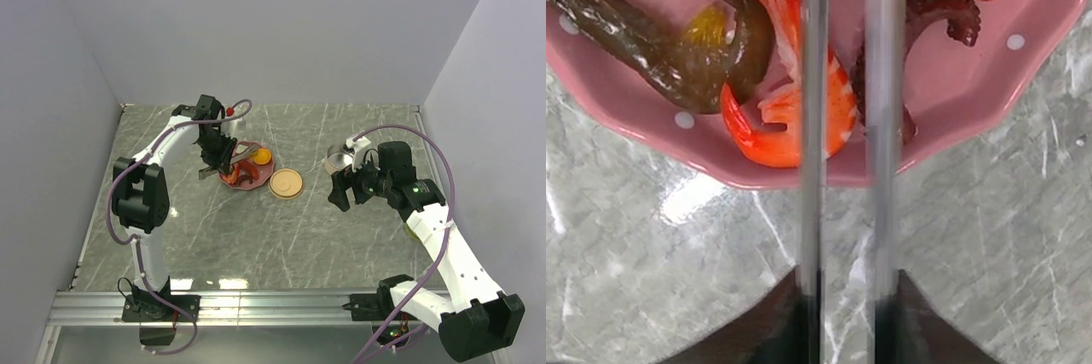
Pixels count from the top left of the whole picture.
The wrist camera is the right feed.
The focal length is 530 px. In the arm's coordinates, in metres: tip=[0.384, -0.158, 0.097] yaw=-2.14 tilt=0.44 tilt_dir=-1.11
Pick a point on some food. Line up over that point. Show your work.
Food: at (797, 109)
Spot straight below the gripper: (814, 160)
Error right in the picture ≈ -0.008 m
Error up in the picture ≈ 0.031 m
Picture right, in the arm's axes = (cos(yaw), sin(yaw)) = (cos(-2.14), sin(-2.14)) = (-0.539, -0.842)
Picture up, in the arm's axes = (-sin(yaw), cos(yaw)) = (0.842, -0.539)
Move = error right × picture right + error up × picture up = -0.008 × (-0.539, -0.842) + 0.031 × (0.842, -0.539) = (0.030, -0.010) m
Target = tip + move = (0.384, -0.158) + (0.030, -0.010) = (0.414, -0.168) m
Distance to move = √(0.030² + (-0.010)²) = 0.032 m
Already lined up (within 0.02 m)? 0.032 ≥ 0.02, so no
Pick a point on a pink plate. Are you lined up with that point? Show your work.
Pink plate: at (1038, 15)
Spot straight below the gripper: (814, 160)
Error right in the picture ≈ 0.082 m
Error up in the picture ≈ 0.059 m
Picture right, in the arm's axes = (cos(yaw), sin(yaw)) = (cos(-2.14), sin(-2.14)) = (-0.539, -0.842)
Picture up, in the arm's axes = (-sin(yaw), cos(yaw)) = (0.842, -0.539)
Move = error right × picture right + error up × picture up = 0.082 × (-0.539, -0.842) + 0.059 × (0.842, -0.539) = (0.005, -0.101) m
Target = tip + move = (0.384, -0.158) + (0.005, -0.101) = (0.389, -0.259) m
Distance to move = √(0.005² + (-0.101)²) = 0.101 m
Lined up (within 0.02 m)? 0.101 ≥ 0.02, so no
